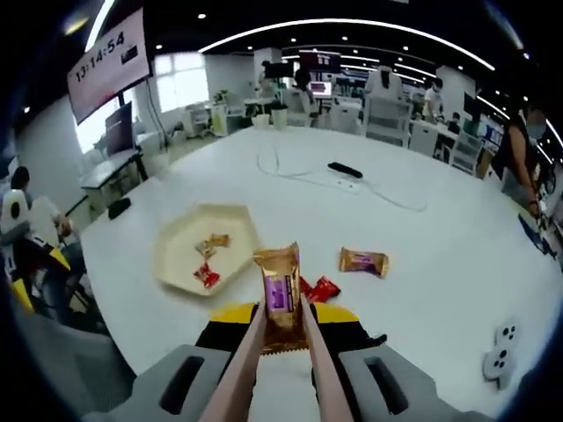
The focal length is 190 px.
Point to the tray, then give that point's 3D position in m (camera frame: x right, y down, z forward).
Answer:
[180,242], at (-0.207, 0.048, 0.330)

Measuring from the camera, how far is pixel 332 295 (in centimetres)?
24.3

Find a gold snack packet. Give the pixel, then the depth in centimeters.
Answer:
(280, 294), 12.1 centimeters

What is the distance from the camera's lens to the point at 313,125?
1.912 meters

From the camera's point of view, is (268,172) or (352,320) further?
(268,172)

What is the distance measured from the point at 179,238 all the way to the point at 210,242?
79mm

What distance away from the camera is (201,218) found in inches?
14.96

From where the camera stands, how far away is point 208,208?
37.8 centimetres

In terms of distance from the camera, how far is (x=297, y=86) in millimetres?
1646

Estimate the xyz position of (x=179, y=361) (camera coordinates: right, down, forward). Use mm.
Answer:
(-38, 51, 44)

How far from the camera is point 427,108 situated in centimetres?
223.4

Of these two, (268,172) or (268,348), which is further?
(268,172)

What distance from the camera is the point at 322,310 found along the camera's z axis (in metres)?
0.096

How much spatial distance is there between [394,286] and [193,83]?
569.4 centimetres

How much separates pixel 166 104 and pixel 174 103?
229 millimetres

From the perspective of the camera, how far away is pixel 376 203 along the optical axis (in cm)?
41.6

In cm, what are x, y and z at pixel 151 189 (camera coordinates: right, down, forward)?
(-46.4, -10.0, 52.8)

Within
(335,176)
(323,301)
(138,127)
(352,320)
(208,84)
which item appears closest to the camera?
(352,320)

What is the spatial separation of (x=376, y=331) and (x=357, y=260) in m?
0.116
